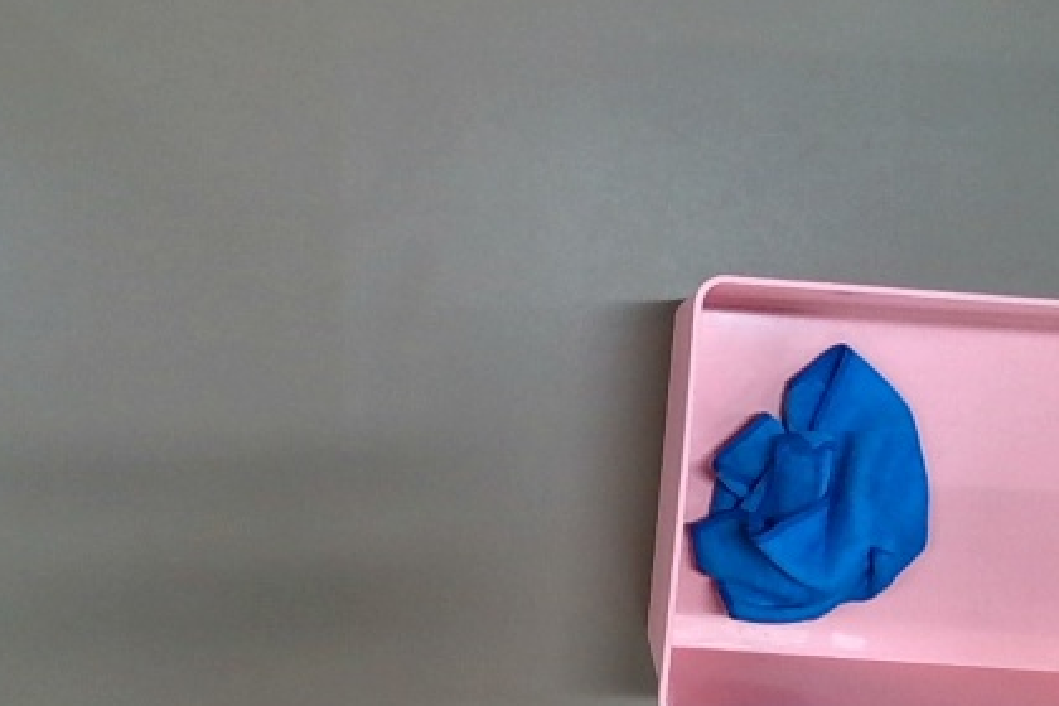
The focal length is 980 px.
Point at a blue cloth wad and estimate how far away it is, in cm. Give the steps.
Pixel: (815, 490)
Opposite edges: (722, 599), (910, 412)
Size in the image = sqrt((910 - 722)**2 + (599 - 412)**2) = 265 px
Real size ~ 16.2 cm
Distance = focal length * real size / size in the image = 980 * 16.2 / 265 = 59.9 cm
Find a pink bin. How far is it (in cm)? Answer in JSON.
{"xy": [1022, 697], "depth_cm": 58.5}
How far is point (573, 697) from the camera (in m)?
0.636
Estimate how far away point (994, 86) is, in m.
0.582
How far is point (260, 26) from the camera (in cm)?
59.2
